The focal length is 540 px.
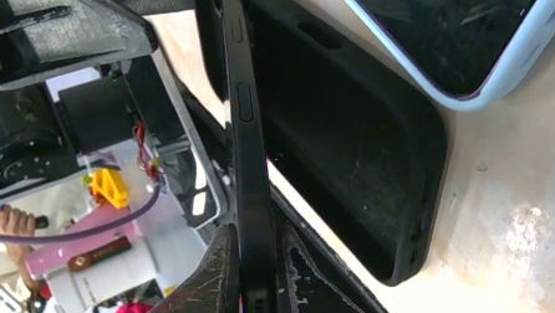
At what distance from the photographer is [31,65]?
0.234 metres

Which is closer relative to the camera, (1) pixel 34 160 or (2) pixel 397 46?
(2) pixel 397 46

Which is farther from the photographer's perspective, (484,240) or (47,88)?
(47,88)

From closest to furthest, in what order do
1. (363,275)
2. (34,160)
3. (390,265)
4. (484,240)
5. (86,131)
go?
(484,240), (390,265), (363,275), (34,160), (86,131)

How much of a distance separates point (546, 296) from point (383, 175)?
58mm

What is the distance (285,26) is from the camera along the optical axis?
178 millimetres

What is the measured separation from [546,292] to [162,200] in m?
0.509

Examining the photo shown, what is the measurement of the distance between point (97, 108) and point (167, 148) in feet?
0.277

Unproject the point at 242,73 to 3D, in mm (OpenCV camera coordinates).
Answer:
(-10, -24, 158)

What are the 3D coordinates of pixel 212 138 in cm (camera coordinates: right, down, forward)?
(-4.3, -1.2, 35.2)

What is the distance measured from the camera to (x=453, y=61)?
114 millimetres

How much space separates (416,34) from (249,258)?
0.063 m

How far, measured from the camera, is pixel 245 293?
0.096 meters

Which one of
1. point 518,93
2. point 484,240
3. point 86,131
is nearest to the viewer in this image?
point 518,93

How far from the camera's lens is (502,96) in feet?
0.361

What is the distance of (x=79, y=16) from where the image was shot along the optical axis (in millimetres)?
213

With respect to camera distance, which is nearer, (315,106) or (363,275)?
(315,106)

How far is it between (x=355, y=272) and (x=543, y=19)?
16.1 centimetres

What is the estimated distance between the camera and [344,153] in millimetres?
188

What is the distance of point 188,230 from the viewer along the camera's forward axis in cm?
52.3

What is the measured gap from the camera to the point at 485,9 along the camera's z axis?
10.2 cm

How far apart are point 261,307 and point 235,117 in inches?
2.00

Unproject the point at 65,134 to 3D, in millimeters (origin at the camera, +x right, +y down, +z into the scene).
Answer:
(-183, -19, 462)
